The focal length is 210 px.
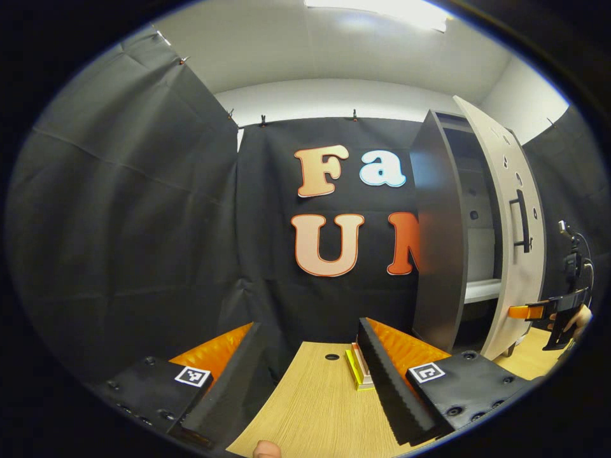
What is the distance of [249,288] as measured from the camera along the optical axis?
0.93 meters

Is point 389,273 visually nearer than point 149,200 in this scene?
No

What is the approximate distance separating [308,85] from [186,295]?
2336 mm

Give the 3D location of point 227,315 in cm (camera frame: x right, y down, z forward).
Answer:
(-33.7, 42.1, 76.1)

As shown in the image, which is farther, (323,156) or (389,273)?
(323,156)

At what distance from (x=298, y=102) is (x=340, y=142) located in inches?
42.58

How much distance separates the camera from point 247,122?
4.646 feet

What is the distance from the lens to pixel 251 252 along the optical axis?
38.28 inches

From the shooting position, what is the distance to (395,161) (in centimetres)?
93.5

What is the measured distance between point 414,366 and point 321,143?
115.9 centimetres

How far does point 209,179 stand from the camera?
80.9cm

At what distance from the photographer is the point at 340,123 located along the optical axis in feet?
3.50

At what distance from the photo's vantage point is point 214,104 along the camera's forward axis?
812 mm

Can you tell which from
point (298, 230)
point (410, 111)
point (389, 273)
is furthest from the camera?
point (410, 111)

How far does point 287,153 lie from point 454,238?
3.120 feet

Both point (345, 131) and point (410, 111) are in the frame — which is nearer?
point (345, 131)

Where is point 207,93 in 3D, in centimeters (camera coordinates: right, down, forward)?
(-49.9, -78.3, 71.7)

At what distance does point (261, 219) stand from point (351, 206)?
1.477 feet

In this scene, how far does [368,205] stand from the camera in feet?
2.99

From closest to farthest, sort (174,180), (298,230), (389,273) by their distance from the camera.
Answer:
(174,180) → (389,273) → (298,230)

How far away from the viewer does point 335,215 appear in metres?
0.94

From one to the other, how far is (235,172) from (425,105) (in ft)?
6.76

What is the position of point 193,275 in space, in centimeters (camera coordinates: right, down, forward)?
(-40.2, 18.7, 63.6)
